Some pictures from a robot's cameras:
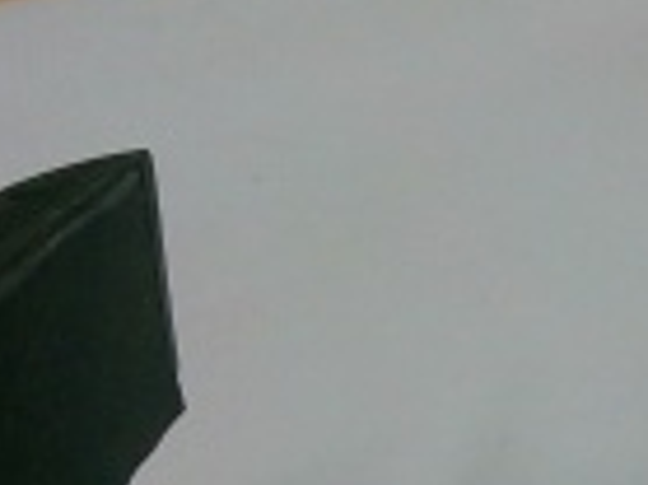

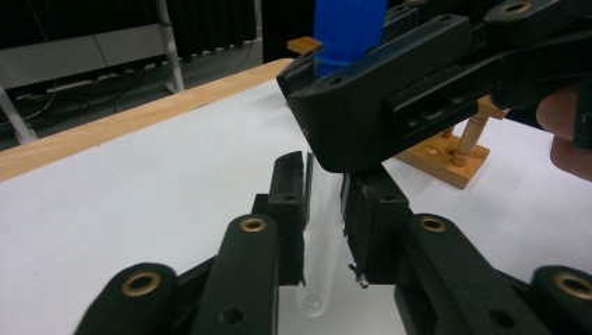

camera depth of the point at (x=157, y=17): 1.652 m.
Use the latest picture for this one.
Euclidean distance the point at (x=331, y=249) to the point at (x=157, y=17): 1.933 m.
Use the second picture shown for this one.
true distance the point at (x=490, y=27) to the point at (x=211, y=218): 0.227 m.
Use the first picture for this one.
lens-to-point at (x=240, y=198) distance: 0.299 m.
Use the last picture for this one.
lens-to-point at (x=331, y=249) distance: 0.101 m.
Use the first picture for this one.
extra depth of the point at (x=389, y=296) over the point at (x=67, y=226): 0.187 m.
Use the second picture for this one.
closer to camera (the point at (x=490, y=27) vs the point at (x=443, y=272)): The point at (x=443, y=272).
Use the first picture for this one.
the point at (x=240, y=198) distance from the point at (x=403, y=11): 0.109 m.
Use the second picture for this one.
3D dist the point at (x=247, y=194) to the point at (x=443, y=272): 0.233 m.
